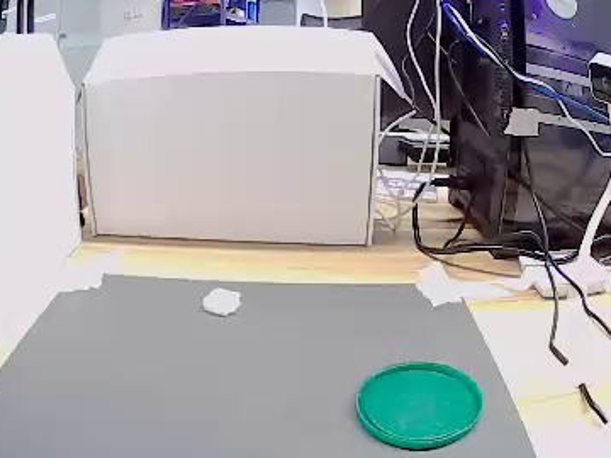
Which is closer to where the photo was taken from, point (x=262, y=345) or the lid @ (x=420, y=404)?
the lid @ (x=420, y=404)
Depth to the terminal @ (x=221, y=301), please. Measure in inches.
approx. 16.4 inches
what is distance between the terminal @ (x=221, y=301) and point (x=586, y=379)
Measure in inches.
approx. 12.9 inches
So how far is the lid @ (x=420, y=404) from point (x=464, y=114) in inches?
approx. 16.9 inches
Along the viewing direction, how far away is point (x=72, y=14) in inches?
approx. 144.8 inches
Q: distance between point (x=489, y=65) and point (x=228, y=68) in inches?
approx. 11.7 inches
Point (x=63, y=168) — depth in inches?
approx. 19.0 inches
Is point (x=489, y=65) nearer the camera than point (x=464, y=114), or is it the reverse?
point (x=489, y=65)
